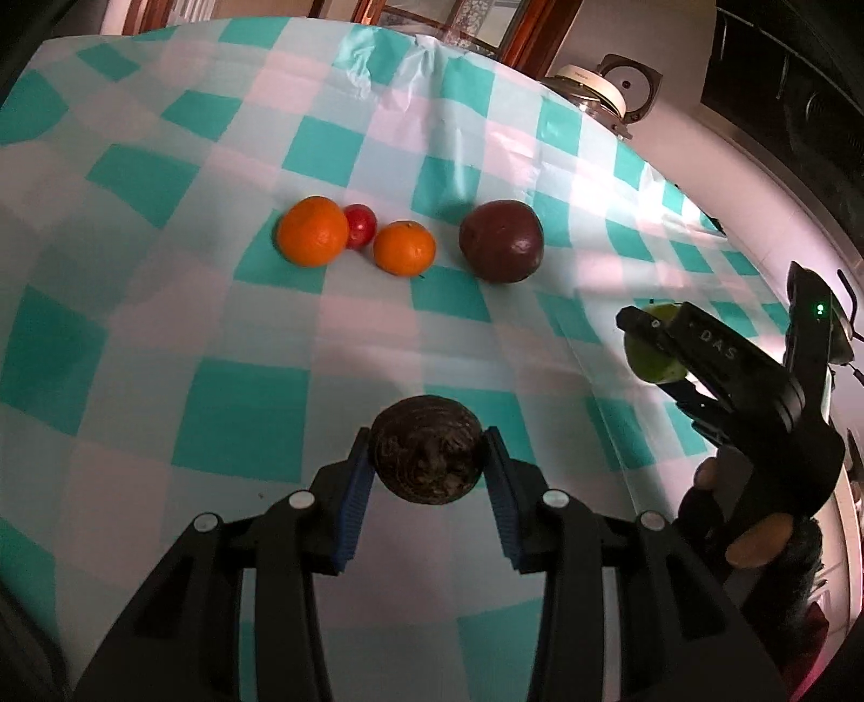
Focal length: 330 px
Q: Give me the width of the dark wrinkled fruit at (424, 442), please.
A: 0.035m
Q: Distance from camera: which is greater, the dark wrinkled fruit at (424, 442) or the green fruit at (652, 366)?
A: the green fruit
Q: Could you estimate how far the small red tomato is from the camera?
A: 0.208m
